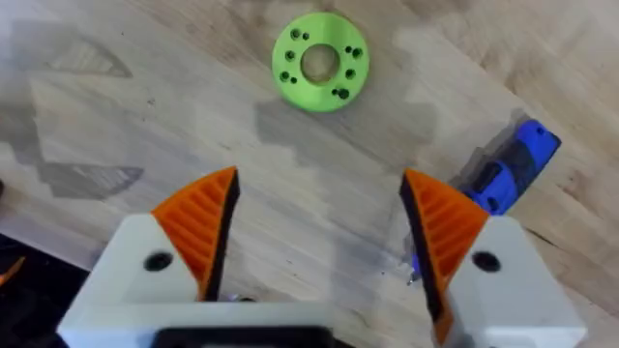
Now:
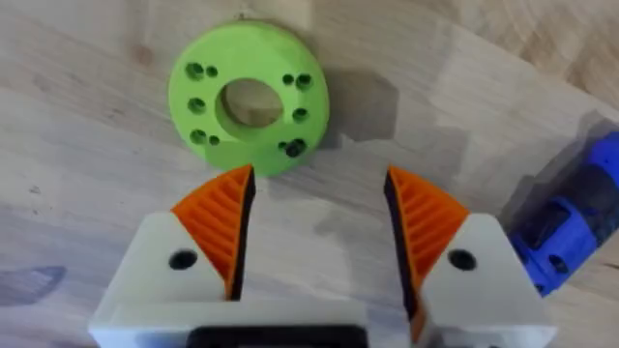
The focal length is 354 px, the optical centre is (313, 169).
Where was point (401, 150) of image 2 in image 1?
[403, 114]
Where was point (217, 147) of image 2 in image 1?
[294, 85]
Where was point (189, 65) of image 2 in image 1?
[294, 30]
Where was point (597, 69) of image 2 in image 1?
[521, 81]
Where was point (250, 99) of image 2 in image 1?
[317, 61]
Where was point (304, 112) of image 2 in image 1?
[352, 72]
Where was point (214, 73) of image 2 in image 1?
[306, 37]
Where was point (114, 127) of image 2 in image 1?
[225, 65]
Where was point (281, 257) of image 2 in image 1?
[306, 186]
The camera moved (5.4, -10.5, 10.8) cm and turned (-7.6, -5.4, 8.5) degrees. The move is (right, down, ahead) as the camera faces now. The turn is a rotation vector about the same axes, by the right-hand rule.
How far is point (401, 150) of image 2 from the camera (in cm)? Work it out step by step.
Same point in image 1: (403, 114)
Lens distortion: small
With the camera's turn undone = (403, 114) rotated by (7.6, 5.4, -8.5) degrees = (430, 46)
Parallax in y = 46 − 150 = -104 px
Pixels from centre = 46 − 169 = -123 px
Depth = (focal length × move down − pixels from centre × move ahead) ÷ parallax = (354 × (-10.5) − (-123) × 10.8) ÷ (-104) = (-3717 − (-1328.4)) ÷ (-104) = -2388.6 ÷ (-104) = 23.0 cm
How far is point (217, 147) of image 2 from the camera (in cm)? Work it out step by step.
Same point in image 1: (294, 85)
Lens distortion: small
With the camera's turn undone = (294, 85) rotated by (7.6, 5.4, -8.5) degrees = (311, 35)
Parallax in y = 35 − 147 = -112 px
Pixels from centre = 35 − 169 = -134 px
Depth = (focal length × move down − pixels from centre × move ahead) ÷ parallax = (354 × (-10.5) − (-134) × 10.8) ÷ (-112) = (-3717 − (-1447.2)) ÷ (-112) = -2269.8 ÷ (-112) = 20.3 cm
